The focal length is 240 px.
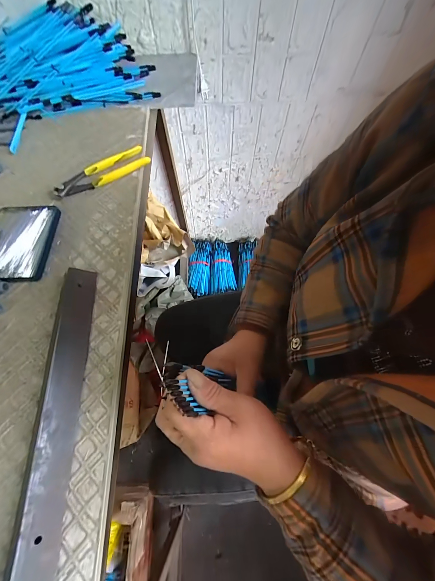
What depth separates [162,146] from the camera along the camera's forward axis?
788 mm

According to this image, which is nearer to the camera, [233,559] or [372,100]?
[372,100]

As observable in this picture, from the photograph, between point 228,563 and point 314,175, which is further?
point 228,563

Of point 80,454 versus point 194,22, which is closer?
point 80,454

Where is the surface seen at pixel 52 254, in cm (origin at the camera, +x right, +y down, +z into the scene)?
(-24.8, -5.4, 36.1)

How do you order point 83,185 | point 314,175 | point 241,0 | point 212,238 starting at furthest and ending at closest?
point 212,238
point 241,0
point 83,185
point 314,175

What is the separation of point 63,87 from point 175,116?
0.307 m

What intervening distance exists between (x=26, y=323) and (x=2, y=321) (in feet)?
0.113

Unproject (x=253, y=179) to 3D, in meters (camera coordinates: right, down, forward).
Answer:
(0.137, -0.421, 0.912)

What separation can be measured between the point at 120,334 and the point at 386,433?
288 millimetres

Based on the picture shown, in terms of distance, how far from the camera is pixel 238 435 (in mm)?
190

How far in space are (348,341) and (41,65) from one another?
0.690 metres

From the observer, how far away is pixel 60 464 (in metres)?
0.249

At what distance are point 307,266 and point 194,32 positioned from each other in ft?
2.070

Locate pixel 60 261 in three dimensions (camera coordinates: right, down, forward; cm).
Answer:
(-23.2, -4.3, 35.4)

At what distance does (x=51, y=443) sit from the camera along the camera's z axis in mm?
249

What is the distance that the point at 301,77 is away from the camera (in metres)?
0.623

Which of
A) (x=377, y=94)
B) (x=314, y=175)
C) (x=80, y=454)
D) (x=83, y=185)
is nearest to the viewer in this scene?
(x=80, y=454)

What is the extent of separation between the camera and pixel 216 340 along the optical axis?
1.789ft

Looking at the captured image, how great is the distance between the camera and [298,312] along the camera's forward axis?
0.804ft

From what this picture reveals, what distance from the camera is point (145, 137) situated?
467 mm

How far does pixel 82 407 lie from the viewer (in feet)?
0.911

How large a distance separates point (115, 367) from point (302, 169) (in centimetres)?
90.5
